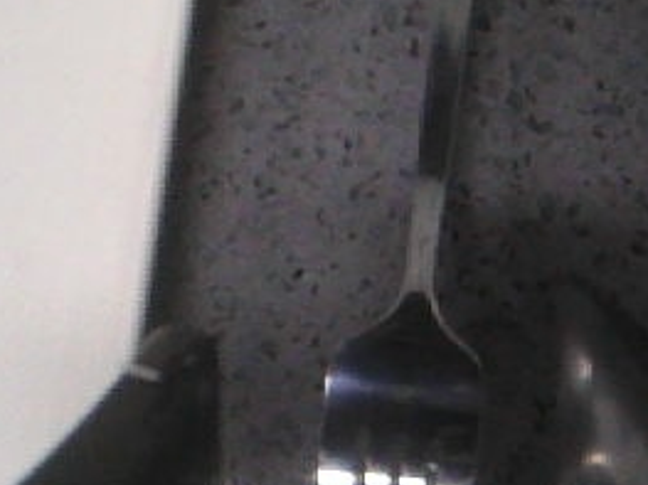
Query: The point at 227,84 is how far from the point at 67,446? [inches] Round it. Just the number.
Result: 5
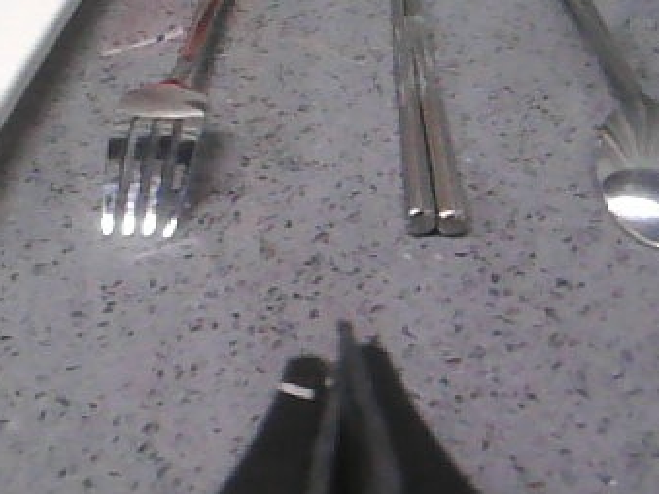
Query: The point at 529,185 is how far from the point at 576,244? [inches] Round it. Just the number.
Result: 1
